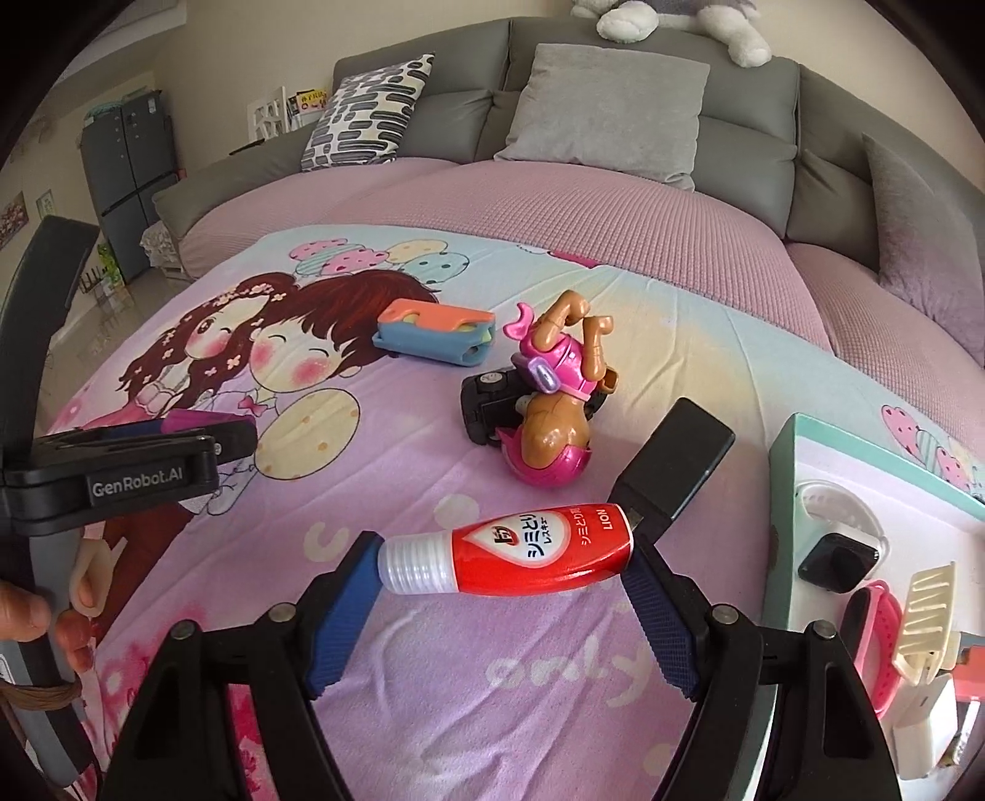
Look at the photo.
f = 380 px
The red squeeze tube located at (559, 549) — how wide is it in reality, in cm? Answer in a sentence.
A grasp on the red squeeze tube located at (559, 549) requires a jaw opening of about 2.2 cm.

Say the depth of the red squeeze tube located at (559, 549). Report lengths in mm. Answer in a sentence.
The camera is separated from the red squeeze tube located at (559, 549) by 101 mm.

